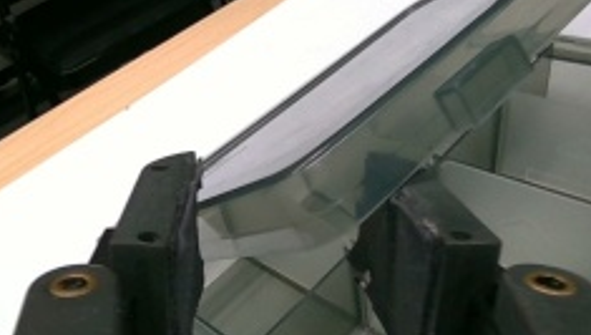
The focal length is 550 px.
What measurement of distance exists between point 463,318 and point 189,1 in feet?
3.933

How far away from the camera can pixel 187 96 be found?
13.86 inches

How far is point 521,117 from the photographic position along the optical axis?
0.223m

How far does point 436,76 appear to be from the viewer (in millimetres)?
99

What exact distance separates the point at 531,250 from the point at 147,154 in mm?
205

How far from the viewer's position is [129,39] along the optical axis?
1.110m

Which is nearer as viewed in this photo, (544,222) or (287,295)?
(544,222)

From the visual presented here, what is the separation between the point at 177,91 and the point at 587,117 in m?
0.241

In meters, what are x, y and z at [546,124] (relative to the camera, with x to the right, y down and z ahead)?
(0.095, -0.016, 0.218)

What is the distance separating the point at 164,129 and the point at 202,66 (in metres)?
0.074

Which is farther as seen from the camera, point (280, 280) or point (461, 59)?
point (280, 280)

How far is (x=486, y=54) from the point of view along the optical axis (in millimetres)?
117

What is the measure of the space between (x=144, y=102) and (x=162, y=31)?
86.3 cm

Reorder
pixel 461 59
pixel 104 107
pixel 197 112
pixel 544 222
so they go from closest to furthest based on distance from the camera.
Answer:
pixel 461 59
pixel 544 222
pixel 197 112
pixel 104 107

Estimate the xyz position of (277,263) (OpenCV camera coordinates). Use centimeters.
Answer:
(-0.8, 4.0, 22.5)

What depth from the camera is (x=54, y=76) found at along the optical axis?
3.428 feet

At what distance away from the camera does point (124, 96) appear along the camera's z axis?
0.416 m

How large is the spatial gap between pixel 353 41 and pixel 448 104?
11.02 inches

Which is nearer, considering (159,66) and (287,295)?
(287,295)

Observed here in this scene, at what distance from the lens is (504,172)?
243 mm

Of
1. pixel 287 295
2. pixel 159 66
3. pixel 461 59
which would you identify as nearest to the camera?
pixel 461 59

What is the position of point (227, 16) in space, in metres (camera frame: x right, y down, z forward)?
(-0.064, -0.138, 0.505)

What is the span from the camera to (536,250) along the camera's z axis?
190mm
